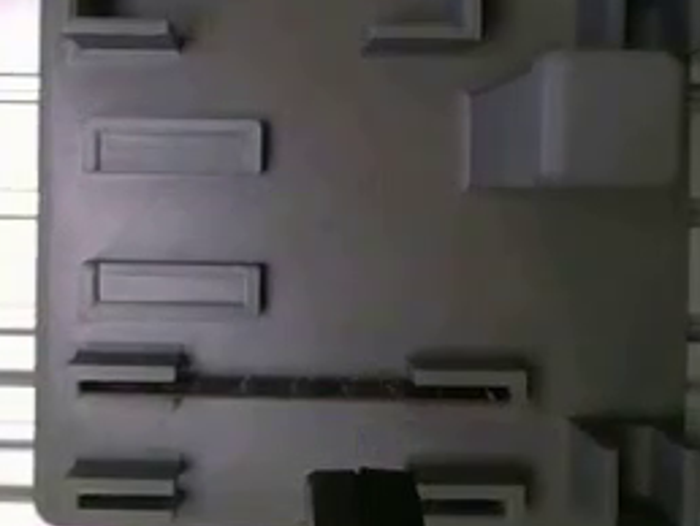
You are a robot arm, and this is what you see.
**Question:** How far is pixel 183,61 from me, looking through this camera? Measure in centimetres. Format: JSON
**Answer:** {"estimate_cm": 34.9}

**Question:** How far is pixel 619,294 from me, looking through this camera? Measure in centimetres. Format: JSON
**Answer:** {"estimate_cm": 36.6}

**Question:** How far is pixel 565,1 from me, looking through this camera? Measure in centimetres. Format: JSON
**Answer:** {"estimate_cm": 35.7}

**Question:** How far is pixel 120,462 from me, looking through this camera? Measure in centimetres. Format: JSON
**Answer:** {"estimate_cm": 35.3}

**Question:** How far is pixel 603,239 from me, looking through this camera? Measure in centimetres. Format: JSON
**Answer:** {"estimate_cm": 36.4}

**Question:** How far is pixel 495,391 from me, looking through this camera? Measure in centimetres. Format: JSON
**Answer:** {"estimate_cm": 35.1}

